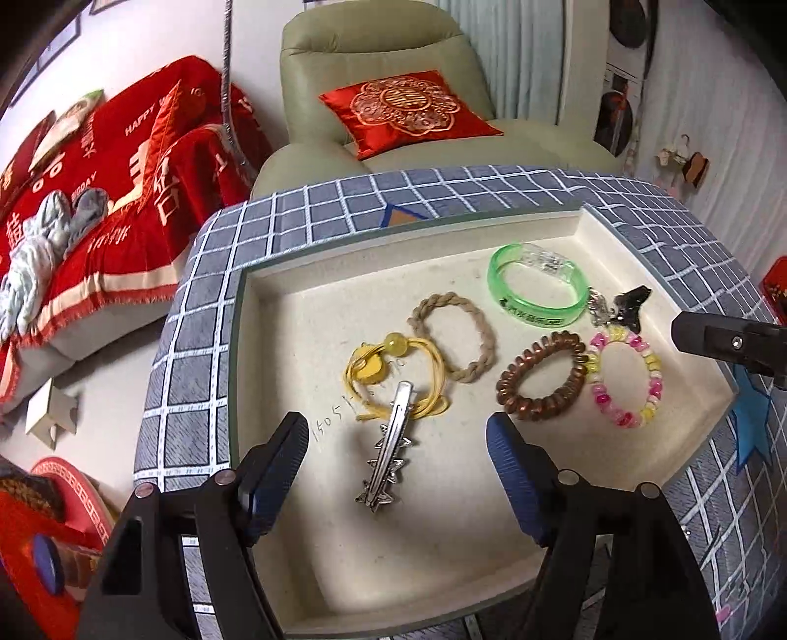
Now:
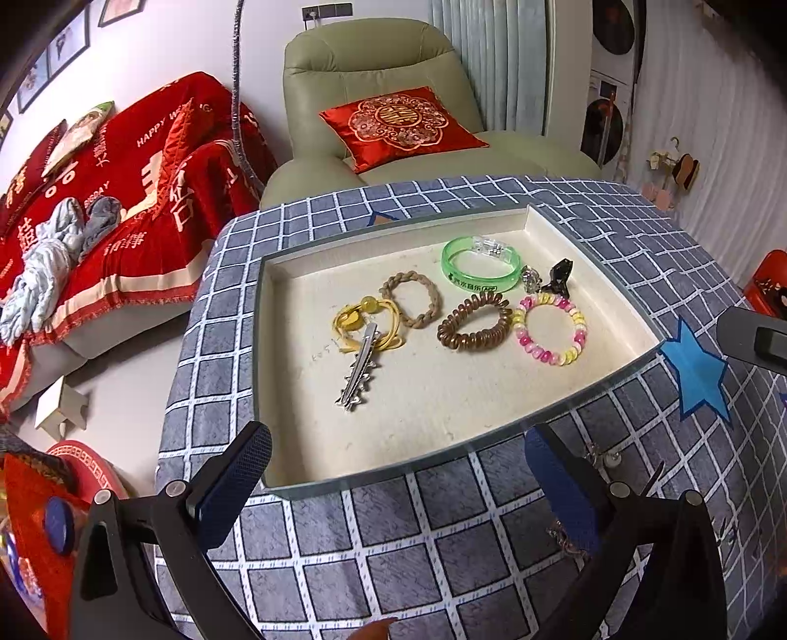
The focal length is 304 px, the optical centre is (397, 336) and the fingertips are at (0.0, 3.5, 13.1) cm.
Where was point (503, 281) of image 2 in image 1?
[570, 313]
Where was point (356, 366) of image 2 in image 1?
[385, 447]
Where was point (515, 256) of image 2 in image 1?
[577, 274]
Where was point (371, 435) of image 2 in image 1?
[410, 547]
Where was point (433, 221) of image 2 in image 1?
[470, 222]
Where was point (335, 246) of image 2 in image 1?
[344, 253]
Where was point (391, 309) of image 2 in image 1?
[430, 355]
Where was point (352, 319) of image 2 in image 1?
[372, 368]
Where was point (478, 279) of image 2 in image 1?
[541, 309]
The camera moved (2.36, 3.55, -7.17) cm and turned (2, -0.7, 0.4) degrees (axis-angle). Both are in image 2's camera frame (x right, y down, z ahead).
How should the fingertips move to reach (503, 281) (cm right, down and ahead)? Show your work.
In image 1: (570, 313)
Lens distortion: too large to triangulate
Estimated depth ≈ 23.8 cm
Right of the camera ≈ 8.8 cm
Down from the camera ≈ -4.6 cm
Offset = (right, down, depth) − fingertips = (8.8, -4.6, 23.8) − (0.0, 3.5, 13.1) = (8.8, -8.1, 10.7) cm
Would closing now pinch that exact spot? no
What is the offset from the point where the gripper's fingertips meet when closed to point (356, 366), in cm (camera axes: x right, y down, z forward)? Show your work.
In image 1: (385, 447)
Lens distortion: small
Without the rotation = (385, 447) rotated by (-2, 0.7, -0.4) degrees = (389, 459)
Parallax in y = 459 − 366 = 93 px
Pixels from centre = 459 − 336 = 123 px
Depth = (focal length × move down − pixels from centre × move ahead) / parallax = (304 × 3.55 − 123 × (-7.17)) / 93 = (1079.2 − (-881.91)) / 93 = 1961.11 / 93 = 21.1 cm
Right of the camera = (x − centre x) × depth / focal length = (356 − 397) × 21.1 / 304 = -2.8 cm
Down from the camera = (y − centre y) × depth / focal length = (366 − 336) × 21.1 / 304 = 2.1 cm
Offset = (right, down, depth) − fingertips = (-2.8, 2.1, 21.1) − (0.0, 3.5, 13.1) = (-2.8, -1.4, 8.0) cm
Would closing now pinch that exact spot? no
